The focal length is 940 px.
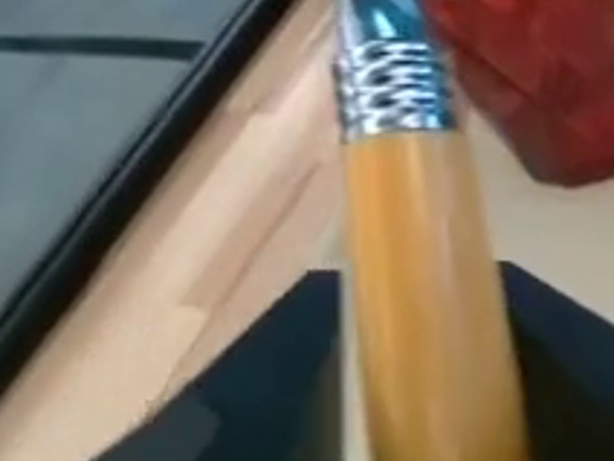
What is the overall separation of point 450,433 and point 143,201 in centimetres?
44.8

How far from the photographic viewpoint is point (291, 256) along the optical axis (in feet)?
1.410

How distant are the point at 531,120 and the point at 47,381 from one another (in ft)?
0.866

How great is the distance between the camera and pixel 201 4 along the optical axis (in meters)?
2.655

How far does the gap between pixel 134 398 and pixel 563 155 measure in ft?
0.698

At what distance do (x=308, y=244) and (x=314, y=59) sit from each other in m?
0.138

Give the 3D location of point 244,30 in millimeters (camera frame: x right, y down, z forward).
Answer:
(-37, -120, 555)

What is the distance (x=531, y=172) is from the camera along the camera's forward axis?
380 mm

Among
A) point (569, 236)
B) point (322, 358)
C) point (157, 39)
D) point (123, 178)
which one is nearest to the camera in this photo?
point (322, 358)

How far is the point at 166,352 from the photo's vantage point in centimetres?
43.3

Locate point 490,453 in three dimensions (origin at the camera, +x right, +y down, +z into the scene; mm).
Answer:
(15, 18, 79)

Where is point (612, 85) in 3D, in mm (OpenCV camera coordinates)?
(110, -52, 333)

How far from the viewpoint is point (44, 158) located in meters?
2.531

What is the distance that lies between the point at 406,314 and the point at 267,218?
0.374 metres

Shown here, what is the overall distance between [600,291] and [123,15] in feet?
8.917

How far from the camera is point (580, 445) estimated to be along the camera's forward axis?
75 millimetres

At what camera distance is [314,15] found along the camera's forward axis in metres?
0.550

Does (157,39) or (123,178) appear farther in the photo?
(157,39)

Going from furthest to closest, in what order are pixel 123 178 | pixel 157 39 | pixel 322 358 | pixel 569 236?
pixel 157 39 → pixel 123 178 → pixel 569 236 → pixel 322 358

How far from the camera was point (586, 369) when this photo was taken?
3.08 inches

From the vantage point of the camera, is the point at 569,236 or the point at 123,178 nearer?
the point at 569,236

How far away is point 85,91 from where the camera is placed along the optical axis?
266.8cm
